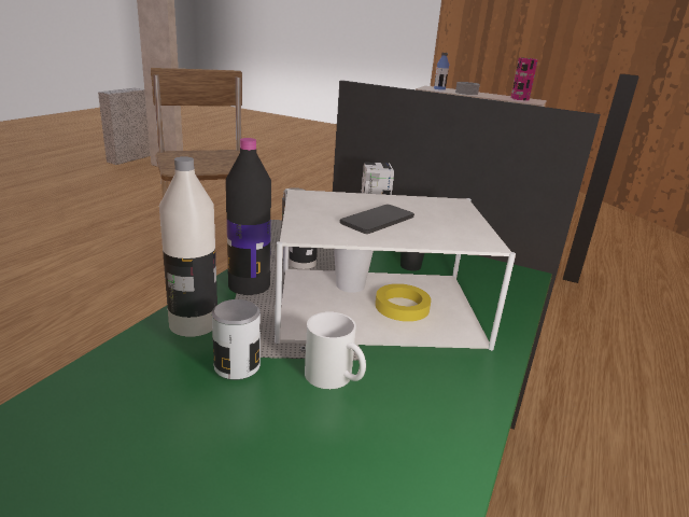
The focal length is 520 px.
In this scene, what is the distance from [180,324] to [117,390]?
0.540 ft

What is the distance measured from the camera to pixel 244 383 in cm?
82.9

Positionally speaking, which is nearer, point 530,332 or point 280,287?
point 280,287

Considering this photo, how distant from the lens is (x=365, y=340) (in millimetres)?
949

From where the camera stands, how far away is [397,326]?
39.36 inches

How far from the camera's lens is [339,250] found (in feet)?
3.508

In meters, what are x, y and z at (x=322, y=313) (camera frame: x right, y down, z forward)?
(-0.036, 0.091, 0.856)

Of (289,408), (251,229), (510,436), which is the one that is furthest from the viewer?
(510,436)

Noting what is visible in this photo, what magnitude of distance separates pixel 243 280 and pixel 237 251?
0.211 feet

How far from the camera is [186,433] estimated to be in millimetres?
726

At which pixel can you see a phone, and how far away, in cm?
(376, 219), 96.1 cm

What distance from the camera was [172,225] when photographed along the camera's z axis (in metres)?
0.846

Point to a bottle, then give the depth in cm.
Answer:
(249, 222), 101.2 cm

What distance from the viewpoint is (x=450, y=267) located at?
1.275 metres

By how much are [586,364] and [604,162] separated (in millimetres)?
960

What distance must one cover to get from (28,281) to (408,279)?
1.847 m

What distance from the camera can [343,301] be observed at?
42.30 inches

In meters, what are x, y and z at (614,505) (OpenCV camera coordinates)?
(0.724, 0.663, 1.405)

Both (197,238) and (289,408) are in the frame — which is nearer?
(289,408)

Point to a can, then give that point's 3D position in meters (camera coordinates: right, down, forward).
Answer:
(236, 338), at (-0.164, 0.122, 0.795)
